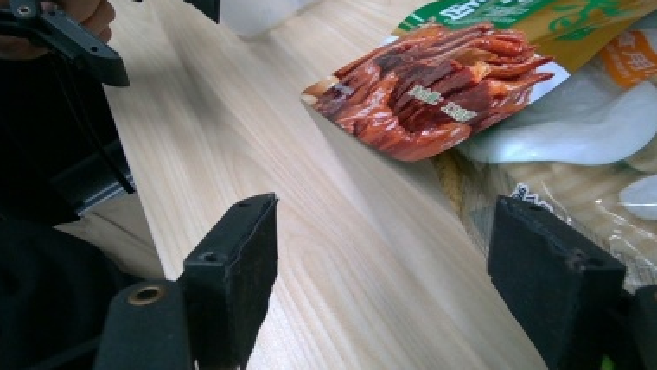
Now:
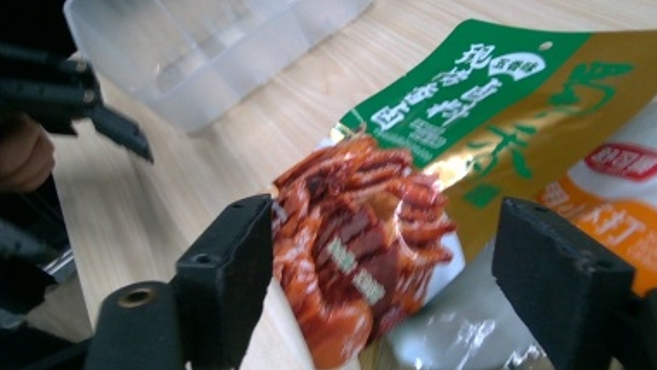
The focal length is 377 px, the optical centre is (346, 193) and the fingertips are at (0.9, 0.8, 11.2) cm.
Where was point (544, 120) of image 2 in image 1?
out of view
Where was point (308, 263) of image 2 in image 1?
[384, 113]
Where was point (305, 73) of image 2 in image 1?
out of view
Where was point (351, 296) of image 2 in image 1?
[439, 122]
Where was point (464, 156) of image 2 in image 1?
[550, 17]
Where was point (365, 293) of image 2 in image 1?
[455, 116]
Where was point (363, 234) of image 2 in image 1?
[448, 76]
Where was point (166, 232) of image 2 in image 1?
[218, 115]
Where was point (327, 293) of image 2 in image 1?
[411, 124]
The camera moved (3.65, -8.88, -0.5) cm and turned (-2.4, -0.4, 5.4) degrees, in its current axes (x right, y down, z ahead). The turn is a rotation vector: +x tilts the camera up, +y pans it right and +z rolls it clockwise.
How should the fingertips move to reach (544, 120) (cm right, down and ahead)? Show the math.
Match in image 1: out of view, so can't triangulate
Depth by eye ≈ 18.7 cm
Right of the camera = (x − centre x) × depth / focal length = (544 − 346) × 18.7 / 377 = 9.8 cm
Down from the camera = (y − centre y) × depth / focal length = (120 − 193) × 18.7 / 377 = -3.6 cm
Offset = (right, down, depth) − fingertips = (9.8, -3.6, 18.7) − (0.9, 0.8, 11.2) = (8.9, -4.4, 7.5) cm
Is that point where the fingertips would close? no
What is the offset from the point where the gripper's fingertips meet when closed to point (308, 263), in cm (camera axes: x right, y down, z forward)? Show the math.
Match in image 1: (384, 113)
Lens distortion: small
Without the rotation = (384, 113) rotated by (2.4, 0.4, -5.4) degrees = (379, 93)
Parallax in y = 93 − 263 = -170 px
Pixels from centre = 93 − 193 = -100 px
Depth = (focal length × move down − pixels from centre × move ahead) / parallax = (377 × (-8.88) − (-100) × (-0.5)) / (-170) = (-3347.76 − 50) / (-170) = -3397.76 / (-170) = 20.0 cm
Right of the camera = (x − centre x) × depth / focal length = (308 − 346) × 20.0 / 377 = -2.0 cm
Down from the camera = (y − centre y) × depth / focal length = (263 − 193) × 20.0 / 377 = 3.7 cm
Offset = (right, down, depth) − fingertips = (-2.0, 3.7, 20.0) − (0.9, 0.8, 11.2) = (-2.9, 2.9, 8.8) cm
Is that point where the fingertips would close? no
